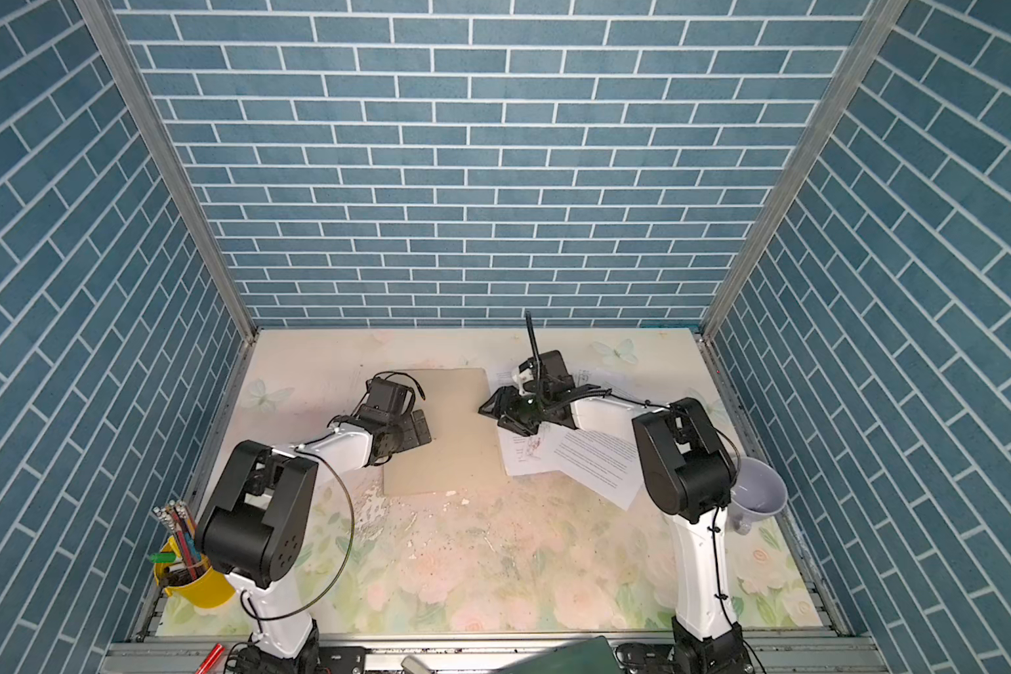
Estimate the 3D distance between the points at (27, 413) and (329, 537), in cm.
48.6
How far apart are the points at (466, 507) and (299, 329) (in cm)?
66.0
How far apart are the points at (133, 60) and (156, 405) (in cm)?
58.9
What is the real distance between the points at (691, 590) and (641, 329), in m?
0.78
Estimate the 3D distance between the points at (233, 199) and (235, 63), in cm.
26.3
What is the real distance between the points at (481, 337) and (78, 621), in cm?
93.3
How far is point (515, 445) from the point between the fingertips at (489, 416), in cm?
8.4
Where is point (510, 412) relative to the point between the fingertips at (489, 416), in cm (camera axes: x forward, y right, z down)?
-10.0, 3.5, -1.7
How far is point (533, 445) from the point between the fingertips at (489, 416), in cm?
11.3
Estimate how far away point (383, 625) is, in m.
0.80
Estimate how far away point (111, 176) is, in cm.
79.3
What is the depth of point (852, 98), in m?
0.83
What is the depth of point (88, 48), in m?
0.76
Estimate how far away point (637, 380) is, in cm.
115.9
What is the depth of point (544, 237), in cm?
106.7
